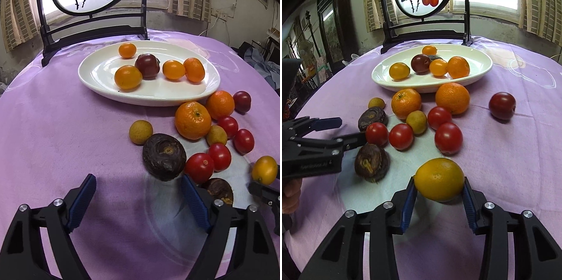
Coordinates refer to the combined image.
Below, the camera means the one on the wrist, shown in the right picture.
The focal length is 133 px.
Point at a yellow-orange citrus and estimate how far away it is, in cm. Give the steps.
Location: (439, 179)
Edge pixels: (423, 196), (457, 164)
Apparent size = √((457 - 423)² + (196 - 164)²) = 47 px
Actual size ≈ 3.7 cm
Distance from the camera = focal length · actual size / apparent size = 133 · 3.7 / 47 = 10.5 cm
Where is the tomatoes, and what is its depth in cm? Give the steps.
Location: (448, 138)
Edge pixels: (448, 122), (448, 155)
Apparent size = 155 - 122 = 33 px
Actual size ≈ 3.4 cm
Distance from the camera = focal length · actual size / apparent size = 133 · 3.4 / 33 = 13.7 cm
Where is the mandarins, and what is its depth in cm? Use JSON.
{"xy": [452, 98], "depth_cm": 15.3}
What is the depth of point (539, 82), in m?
0.22
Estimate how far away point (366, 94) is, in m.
0.23
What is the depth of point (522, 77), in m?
0.23
